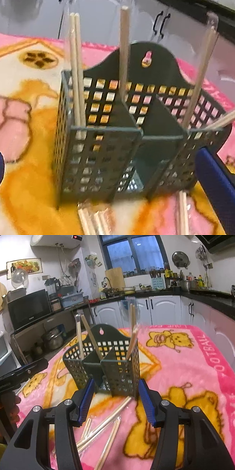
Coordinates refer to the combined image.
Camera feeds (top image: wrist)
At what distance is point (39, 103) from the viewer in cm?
36.3

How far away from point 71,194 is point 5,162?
0.304ft

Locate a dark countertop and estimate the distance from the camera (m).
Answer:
[230,13], 1.054 m

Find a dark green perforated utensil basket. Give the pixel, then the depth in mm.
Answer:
[97, 150], 198 mm

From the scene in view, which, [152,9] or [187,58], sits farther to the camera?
[152,9]

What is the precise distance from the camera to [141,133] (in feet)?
0.650

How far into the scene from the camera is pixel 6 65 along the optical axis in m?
0.429

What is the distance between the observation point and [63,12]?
129.5 centimetres

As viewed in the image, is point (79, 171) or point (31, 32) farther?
point (31, 32)

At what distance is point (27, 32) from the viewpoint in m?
1.317

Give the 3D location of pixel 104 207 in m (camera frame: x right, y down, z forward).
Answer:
(-0.013, 0.100, 0.247)

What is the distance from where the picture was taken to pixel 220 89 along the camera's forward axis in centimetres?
71.5

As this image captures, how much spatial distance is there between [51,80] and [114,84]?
0.218 meters

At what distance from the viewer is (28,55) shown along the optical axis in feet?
1.596

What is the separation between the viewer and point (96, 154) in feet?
0.661

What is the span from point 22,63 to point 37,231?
1.167 feet

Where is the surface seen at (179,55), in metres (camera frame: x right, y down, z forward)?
(0.262, -0.254, 0.939)

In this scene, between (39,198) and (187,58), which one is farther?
(187,58)

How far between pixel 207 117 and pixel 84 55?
38.1cm
